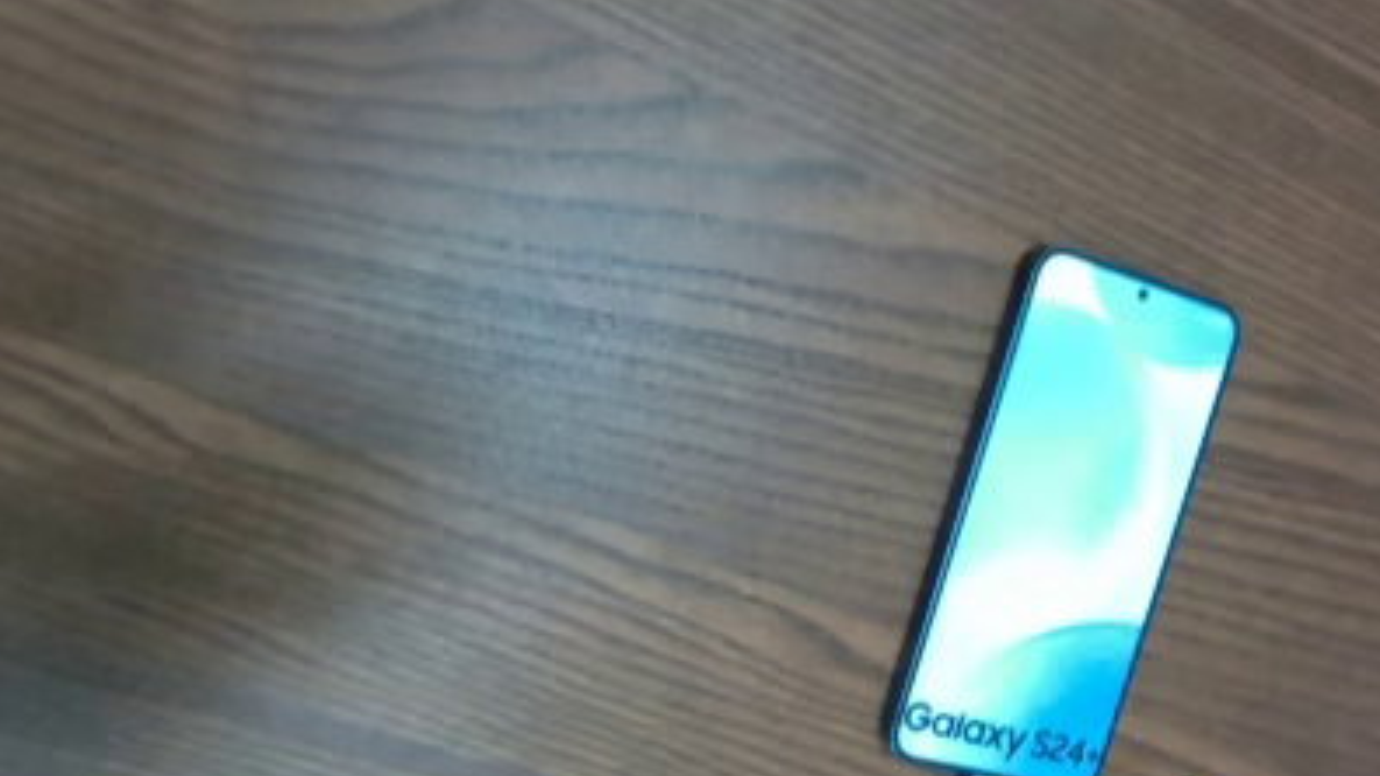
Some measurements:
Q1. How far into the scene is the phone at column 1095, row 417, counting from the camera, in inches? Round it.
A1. 13 in.

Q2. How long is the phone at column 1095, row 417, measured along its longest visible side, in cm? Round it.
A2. 15 cm.

